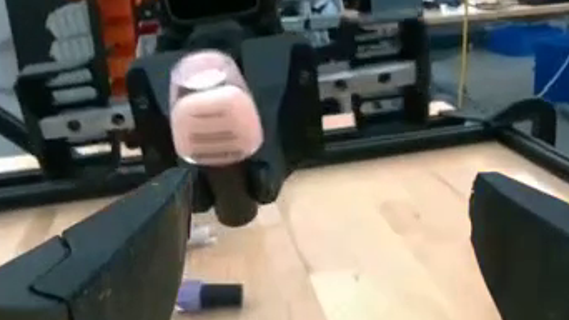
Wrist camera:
Prompt: Planning a pinch grasp on the pink bottle seen at (217,130): how wide is it, in inches?
Response: 1.0 in

Prompt: What would a ruler say the pink bottle seen at (217,130) is, lengthwise, in inches?
Response: 1.4 in

